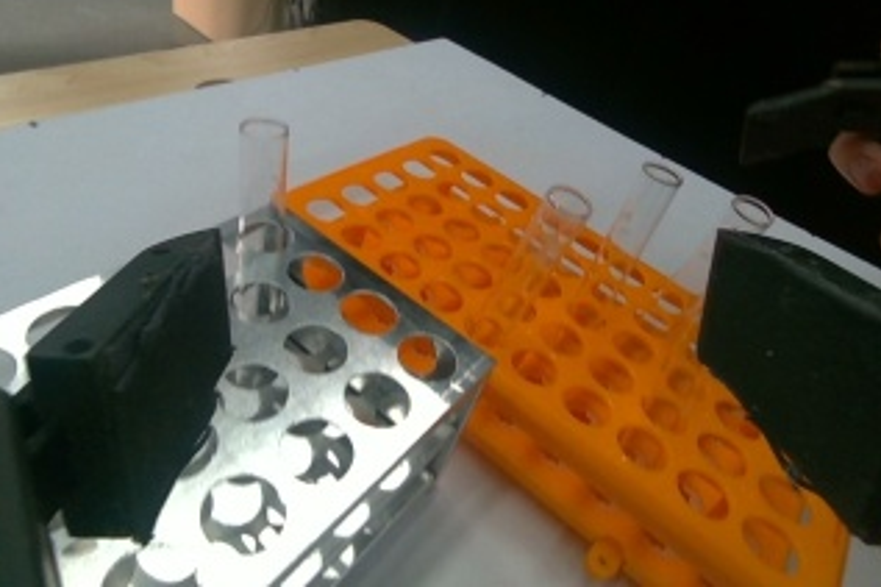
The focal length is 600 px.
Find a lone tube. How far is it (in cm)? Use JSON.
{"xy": [262, 182], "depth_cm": 19.1}
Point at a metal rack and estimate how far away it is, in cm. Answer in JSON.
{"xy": [371, 390], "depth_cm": 17.0}
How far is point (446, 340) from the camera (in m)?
0.187
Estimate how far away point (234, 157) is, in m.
0.367
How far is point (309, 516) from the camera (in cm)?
13.6
